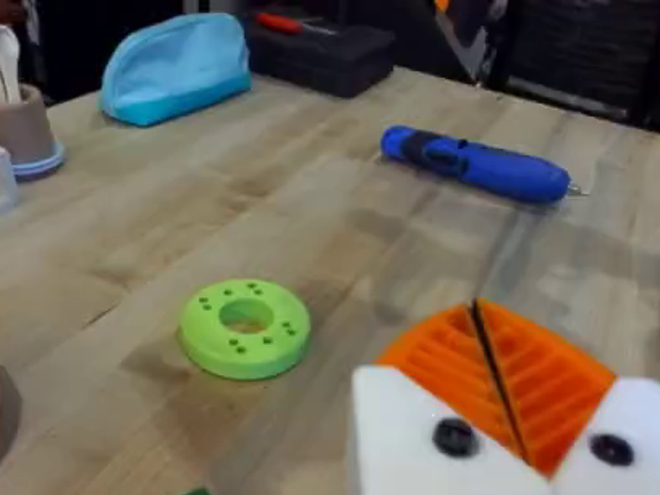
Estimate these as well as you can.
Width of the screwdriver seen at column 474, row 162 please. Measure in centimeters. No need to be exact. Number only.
5
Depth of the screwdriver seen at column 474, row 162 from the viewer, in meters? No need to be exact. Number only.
0.62
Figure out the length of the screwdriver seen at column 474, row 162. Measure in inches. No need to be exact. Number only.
8
